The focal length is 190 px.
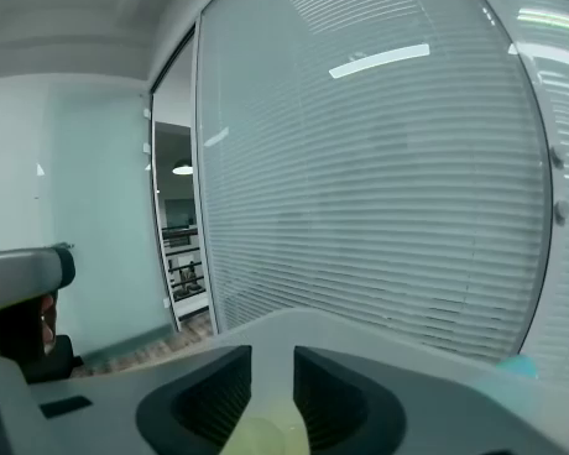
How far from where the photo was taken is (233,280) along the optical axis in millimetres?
666

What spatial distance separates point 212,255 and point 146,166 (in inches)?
40.51

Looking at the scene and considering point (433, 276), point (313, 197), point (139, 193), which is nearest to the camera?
point (433, 276)

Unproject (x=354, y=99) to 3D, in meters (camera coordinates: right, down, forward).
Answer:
(0.132, -0.243, 0.317)

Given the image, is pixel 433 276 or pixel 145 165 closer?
pixel 433 276

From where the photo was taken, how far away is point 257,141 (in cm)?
49.2

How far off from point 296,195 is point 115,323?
5.090ft

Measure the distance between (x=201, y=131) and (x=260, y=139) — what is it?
1.224 ft

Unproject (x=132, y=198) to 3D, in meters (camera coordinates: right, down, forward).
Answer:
(-1.079, -0.244, 1.112)

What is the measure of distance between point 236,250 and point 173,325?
1.221 metres

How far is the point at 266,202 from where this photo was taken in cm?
50.3

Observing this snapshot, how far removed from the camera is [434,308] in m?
0.263

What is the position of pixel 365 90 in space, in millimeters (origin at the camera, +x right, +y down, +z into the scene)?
(149, -253, 300)

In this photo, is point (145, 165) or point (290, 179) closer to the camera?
point (290, 179)

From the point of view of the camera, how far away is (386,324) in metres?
0.322

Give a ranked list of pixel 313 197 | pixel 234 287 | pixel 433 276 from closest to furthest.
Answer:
pixel 433 276
pixel 313 197
pixel 234 287

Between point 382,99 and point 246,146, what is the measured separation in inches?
14.46

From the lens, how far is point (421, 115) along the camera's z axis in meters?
0.251

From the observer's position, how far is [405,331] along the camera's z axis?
11.70 inches

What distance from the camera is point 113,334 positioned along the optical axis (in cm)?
91.0

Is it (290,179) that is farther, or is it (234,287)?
(234,287)

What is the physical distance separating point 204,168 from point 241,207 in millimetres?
280

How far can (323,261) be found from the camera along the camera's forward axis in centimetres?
40.9
